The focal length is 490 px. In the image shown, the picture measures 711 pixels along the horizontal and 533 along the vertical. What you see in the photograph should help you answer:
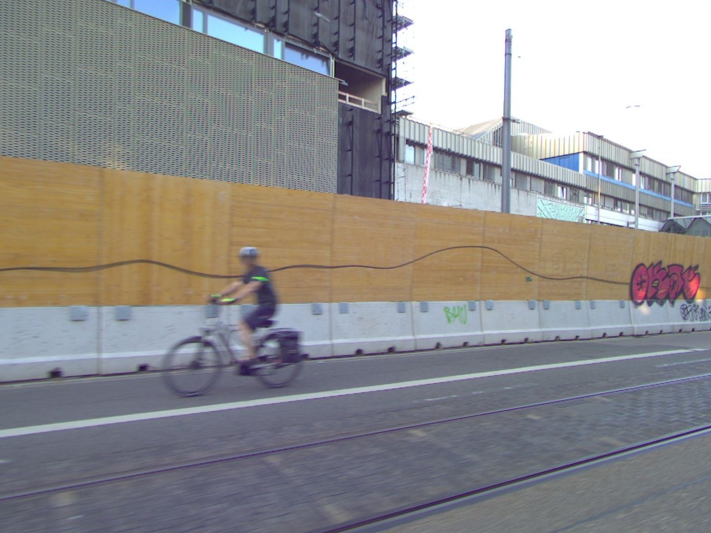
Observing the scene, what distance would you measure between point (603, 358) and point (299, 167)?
2131cm

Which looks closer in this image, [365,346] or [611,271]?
[365,346]

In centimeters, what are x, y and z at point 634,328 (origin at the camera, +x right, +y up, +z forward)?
(815, -174, 1469)

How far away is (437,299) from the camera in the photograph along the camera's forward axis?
1091 centimetres

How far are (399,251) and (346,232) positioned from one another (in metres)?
1.37

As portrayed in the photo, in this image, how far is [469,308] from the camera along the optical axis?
11.4 m

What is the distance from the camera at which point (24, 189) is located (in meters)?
6.71

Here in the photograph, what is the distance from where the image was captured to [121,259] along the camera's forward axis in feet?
24.4

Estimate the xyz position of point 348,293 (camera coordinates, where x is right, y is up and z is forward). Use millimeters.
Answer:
(-153, -512, 9696)

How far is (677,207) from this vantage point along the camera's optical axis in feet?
233

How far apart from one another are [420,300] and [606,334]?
21.7 feet

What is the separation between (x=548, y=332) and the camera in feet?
41.8

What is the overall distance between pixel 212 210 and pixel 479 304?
654 cm

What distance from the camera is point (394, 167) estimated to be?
3358cm

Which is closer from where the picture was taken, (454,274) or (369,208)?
(369,208)

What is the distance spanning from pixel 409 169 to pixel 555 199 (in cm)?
2060

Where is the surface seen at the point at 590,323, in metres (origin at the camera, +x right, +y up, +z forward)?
(6.43, -1.52, 13.72)

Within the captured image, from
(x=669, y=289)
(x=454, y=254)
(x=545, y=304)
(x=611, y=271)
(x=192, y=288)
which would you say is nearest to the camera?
(x=192, y=288)

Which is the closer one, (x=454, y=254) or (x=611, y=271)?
(x=454, y=254)

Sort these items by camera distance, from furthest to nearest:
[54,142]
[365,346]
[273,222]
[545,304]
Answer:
[54,142] → [545,304] → [365,346] → [273,222]

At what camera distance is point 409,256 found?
10452mm

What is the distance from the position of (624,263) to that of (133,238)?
13381 millimetres

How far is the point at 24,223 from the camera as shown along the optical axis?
6735mm
